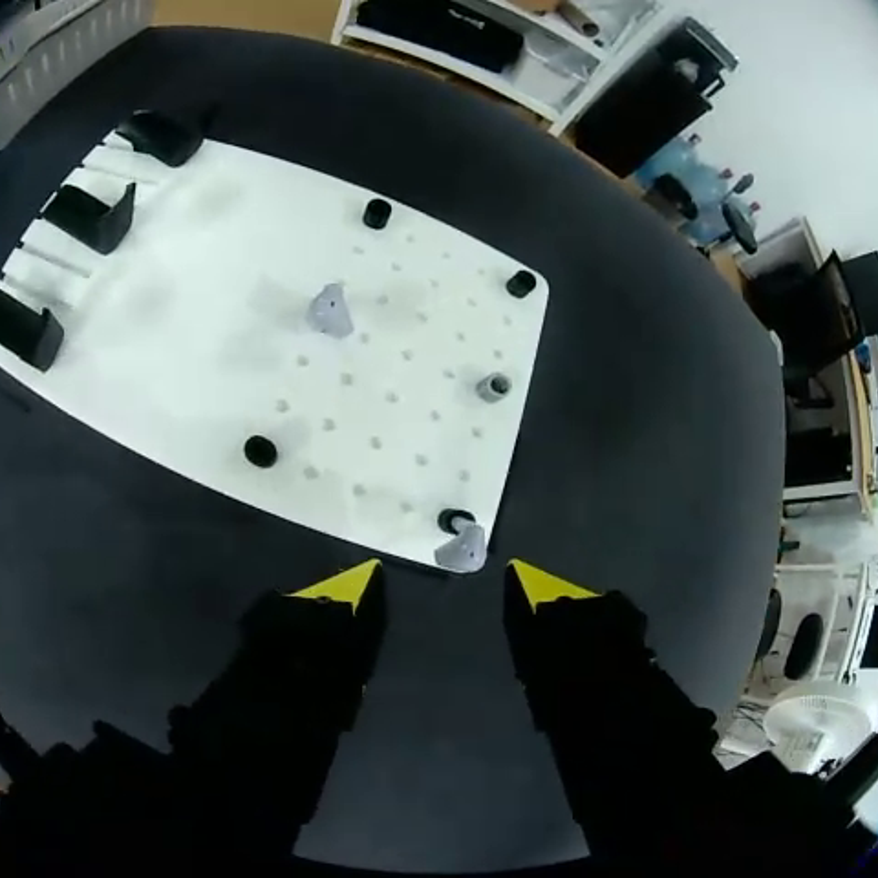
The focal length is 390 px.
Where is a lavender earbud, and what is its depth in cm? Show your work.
Pixel: (458, 542)
Edge pixels: (452, 571), (476, 523)
Apparent span = √((476 − 452)² + (571 − 523)²) = 54 px
Real span ≈ 1.8 cm
Distance = focal length × real span ÷ apparent span = 390 × 1.8 ÷ 54 = 13.0 cm
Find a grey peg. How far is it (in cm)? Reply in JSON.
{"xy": [494, 388], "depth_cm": 17.4}
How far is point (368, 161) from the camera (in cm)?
17.9
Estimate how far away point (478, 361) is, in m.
0.179
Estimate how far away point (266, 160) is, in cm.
15.0
